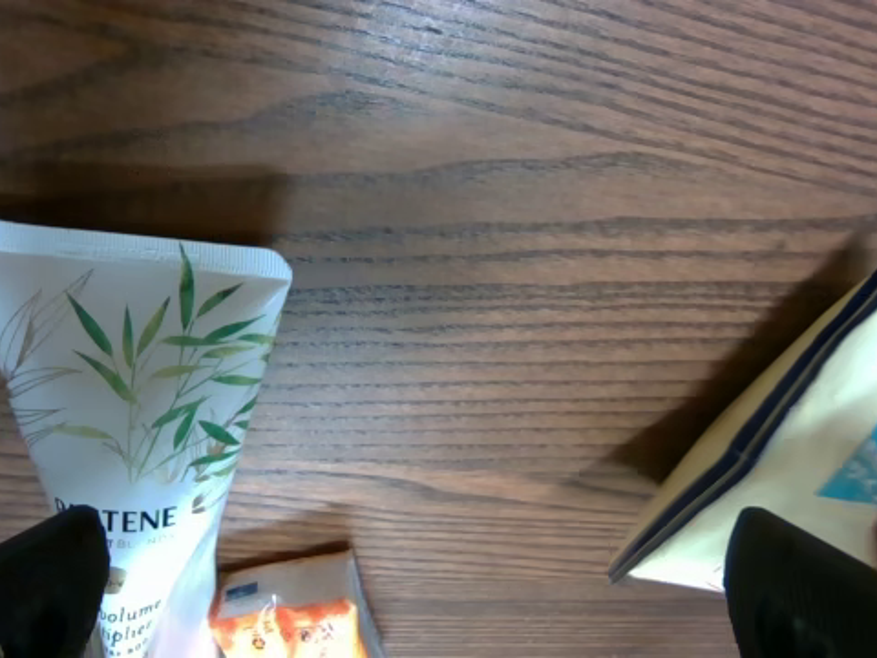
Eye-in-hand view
(1) Calculate the tool-frame translation, excluding approach, that aligns the gripper with the small orange packet.
[a] 4.0 cm left, 10.4 cm down [b] 4.0 cm left, 10.4 cm up [c] 4.0 cm right, 10.4 cm down [d] 4.0 cm right, 10.4 cm up
Solution: [a] 4.0 cm left, 10.4 cm down
(2) Can you see if the white Pantene tube is left of the fingertips?
[a] Yes [b] No
Solution: [a] Yes
(3) How deep is the small orange packet relative to the fingertips, in the gripper's pointing direction?
[a] 2.2 cm [b] 3.9 cm [c] 1.2 cm [d] 6.9 cm
Solution: [d] 6.9 cm
(4) In this picture, how far from the camera is the white Pantene tube?
[a] 30.1 cm [b] 14.1 cm
Solution: [b] 14.1 cm
